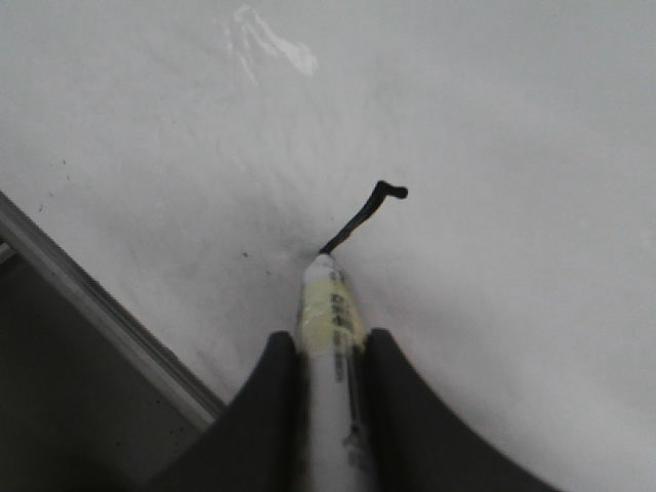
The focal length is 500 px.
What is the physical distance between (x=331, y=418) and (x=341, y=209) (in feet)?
0.347

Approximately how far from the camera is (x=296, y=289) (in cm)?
19.7

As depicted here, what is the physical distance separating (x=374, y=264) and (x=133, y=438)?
1.047 metres

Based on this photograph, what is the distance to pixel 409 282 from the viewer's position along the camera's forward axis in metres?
0.176

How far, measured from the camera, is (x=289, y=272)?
19.6 centimetres

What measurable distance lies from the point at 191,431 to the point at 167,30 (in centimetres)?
17.9

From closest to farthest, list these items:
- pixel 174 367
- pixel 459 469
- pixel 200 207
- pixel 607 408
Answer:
pixel 459 469 < pixel 607 408 < pixel 200 207 < pixel 174 367

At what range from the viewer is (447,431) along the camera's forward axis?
75mm

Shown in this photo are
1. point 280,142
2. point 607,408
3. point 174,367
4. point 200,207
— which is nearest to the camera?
point 607,408

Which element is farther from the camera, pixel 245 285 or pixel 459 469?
pixel 245 285

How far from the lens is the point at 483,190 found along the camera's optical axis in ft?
0.524

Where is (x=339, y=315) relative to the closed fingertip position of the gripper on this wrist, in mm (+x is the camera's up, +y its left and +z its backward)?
(12, -1, -5)

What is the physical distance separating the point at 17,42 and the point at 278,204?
0.516 ft

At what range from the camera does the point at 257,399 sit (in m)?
0.085

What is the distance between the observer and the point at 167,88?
0.676 ft

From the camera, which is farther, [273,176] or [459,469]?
[273,176]

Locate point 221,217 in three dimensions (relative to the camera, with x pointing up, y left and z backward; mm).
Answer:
(7, 45, -206)

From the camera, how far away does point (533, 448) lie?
167mm

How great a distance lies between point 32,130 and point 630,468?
281mm

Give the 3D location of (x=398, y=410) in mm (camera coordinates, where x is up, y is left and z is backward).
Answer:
(-28, -11, -81)

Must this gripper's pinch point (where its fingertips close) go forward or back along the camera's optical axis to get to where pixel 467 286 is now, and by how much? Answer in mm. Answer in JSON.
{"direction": "forward", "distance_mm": 50}

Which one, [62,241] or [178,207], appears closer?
[178,207]

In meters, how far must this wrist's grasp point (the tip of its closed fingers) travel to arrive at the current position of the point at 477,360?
0.072

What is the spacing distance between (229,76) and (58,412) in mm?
1110

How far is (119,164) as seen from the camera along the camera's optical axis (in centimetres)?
22.5

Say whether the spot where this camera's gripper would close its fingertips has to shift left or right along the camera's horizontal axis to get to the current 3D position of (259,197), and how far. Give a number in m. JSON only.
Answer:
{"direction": "left", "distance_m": 0.029}

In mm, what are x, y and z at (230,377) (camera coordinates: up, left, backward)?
(-62, 44, -219)
